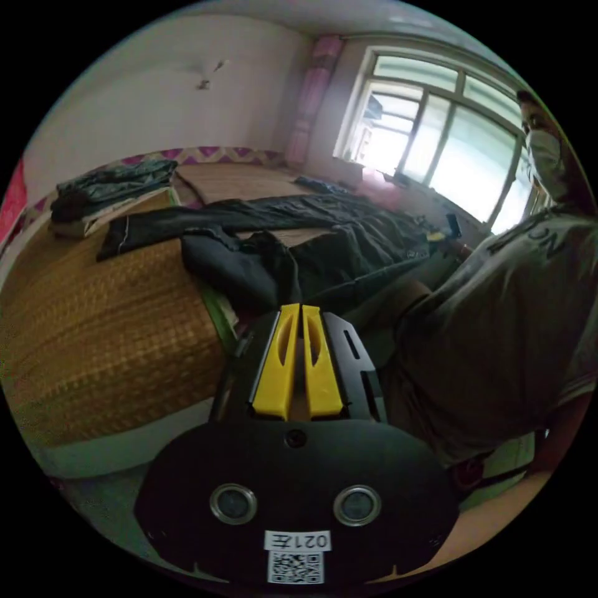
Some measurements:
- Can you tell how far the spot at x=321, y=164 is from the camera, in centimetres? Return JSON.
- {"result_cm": 199.2}
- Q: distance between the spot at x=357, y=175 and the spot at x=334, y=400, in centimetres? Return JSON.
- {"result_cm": 243.3}
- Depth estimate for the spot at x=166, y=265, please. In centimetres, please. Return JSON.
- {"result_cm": 22.9}
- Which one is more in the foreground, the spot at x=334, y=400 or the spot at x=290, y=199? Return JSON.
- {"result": "spot at x=334, y=400"}
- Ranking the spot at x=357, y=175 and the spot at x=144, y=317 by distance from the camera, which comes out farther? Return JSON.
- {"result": "spot at x=357, y=175"}
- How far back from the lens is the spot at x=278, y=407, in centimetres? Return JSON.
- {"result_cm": 6.1}
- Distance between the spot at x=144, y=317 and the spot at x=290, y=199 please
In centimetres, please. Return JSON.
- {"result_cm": 72.0}
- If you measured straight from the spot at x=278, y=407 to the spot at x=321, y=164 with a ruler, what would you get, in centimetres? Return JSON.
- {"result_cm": 277.3}
